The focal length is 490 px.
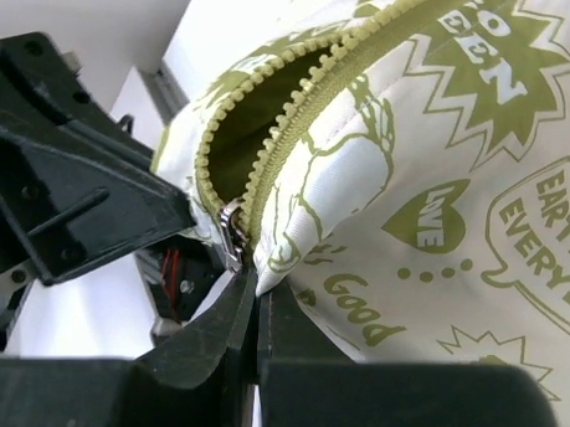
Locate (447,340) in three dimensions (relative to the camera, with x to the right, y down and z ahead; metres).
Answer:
(0.052, 0.041, 0.156)

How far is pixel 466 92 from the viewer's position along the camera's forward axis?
0.126m

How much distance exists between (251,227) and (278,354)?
58mm

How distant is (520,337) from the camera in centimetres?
15.9

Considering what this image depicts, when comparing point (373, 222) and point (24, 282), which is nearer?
point (373, 222)

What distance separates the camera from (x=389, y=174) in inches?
4.95

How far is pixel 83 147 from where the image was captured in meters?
0.182

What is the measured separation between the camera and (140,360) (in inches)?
3.03

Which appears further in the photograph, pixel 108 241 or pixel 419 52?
pixel 108 241

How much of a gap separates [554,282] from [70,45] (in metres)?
0.621

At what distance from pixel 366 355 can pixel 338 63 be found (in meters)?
0.087

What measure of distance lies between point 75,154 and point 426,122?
0.127m

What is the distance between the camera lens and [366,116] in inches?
4.61

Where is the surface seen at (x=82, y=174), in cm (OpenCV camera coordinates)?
(-7.7, -1.5, 18.3)

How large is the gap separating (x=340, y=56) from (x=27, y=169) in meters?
0.145

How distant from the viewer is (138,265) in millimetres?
535

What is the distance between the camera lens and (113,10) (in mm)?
602

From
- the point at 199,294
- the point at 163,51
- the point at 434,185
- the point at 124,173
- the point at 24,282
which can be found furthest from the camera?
the point at 163,51

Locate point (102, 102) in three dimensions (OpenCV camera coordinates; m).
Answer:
(-0.254, -0.155, 0.675)

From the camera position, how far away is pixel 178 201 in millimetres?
164

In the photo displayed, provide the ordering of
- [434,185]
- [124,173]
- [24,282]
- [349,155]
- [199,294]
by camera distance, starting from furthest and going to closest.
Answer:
[199,294] > [24,282] > [124,173] > [434,185] > [349,155]

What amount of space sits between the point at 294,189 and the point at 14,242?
15.2 centimetres

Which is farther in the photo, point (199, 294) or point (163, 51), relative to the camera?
point (163, 51)
